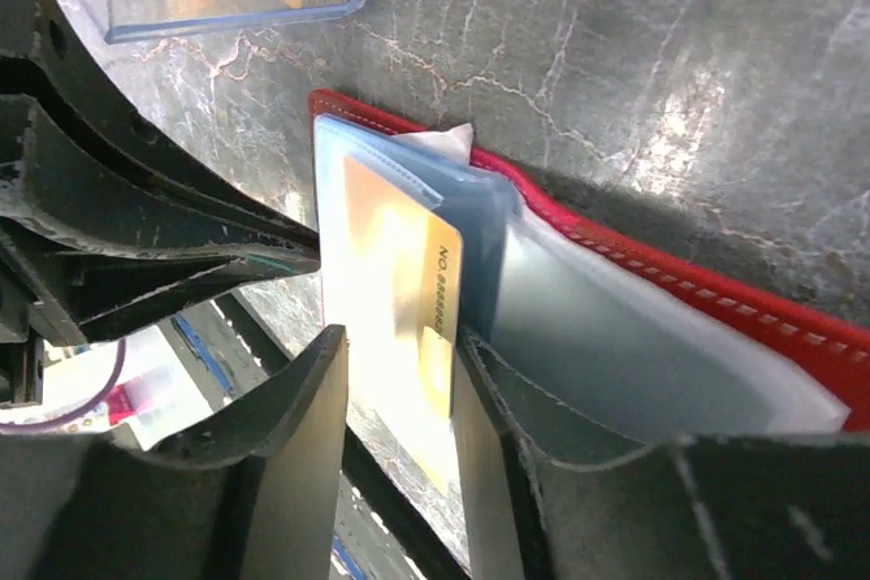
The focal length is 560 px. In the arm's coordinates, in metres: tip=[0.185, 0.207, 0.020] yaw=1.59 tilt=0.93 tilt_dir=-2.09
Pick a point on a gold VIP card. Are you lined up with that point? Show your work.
Gold VIP card: at (393, 264)
Going straight down, the gripper lands at: (402, 333)
Offset right in the image ~ -0.003 m
Offset up in the image ~ 0.019 m
Image right, in the arm's axes = (cos(yaw), sin(yaw)) = (cos(1.59), sin(1.59)) = (-0.019, 1.000)
Image up, in the arm's axes = (-sin(yaw), cos(yaw)) = (-1.000, -0.019)
Move = offset right * image right + offset up * image up = -0.003 * (-0.019, 1.000) + 0.019 * (-1.000, -0.019) = (-0.019, -0.003) m
New position = tip + move = (0.185, 0.207) + (-0.019, -0.003) = (0.166, 0.204) m
Distance to move = sqrt((-0.019)**2 + (-0.003)**2) = 0.019 m
Lined up (within 0.02 m)? 0.019 < 0.02, so yes
